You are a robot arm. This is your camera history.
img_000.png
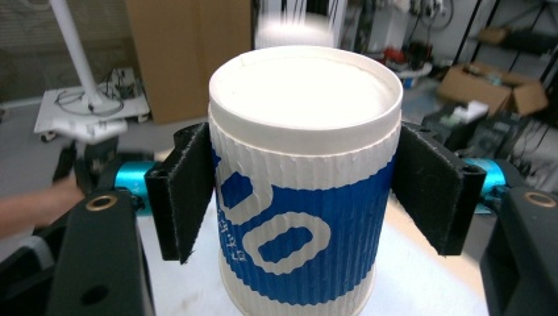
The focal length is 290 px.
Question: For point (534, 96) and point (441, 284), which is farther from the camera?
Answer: The more distant is point (534, 96).

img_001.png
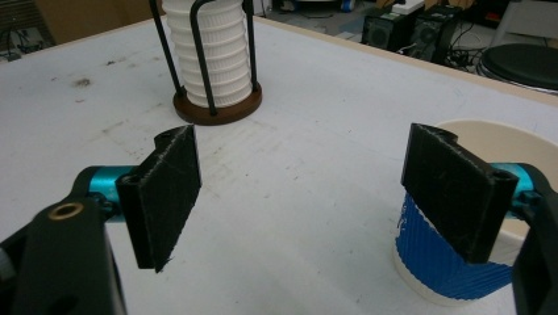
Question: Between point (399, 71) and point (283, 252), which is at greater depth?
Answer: Probably point (399, 71).

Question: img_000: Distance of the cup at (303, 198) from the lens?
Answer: Maybe 8 cm.

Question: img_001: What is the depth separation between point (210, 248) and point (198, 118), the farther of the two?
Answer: Looks like 11 cm.

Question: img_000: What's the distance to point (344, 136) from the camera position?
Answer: Close to 7 cm.

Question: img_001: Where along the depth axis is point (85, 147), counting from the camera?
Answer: 30 cm.

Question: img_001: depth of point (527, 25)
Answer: I'd say 139 cm.

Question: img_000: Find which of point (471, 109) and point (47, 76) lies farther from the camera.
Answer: Point (47, 76) is more distant.

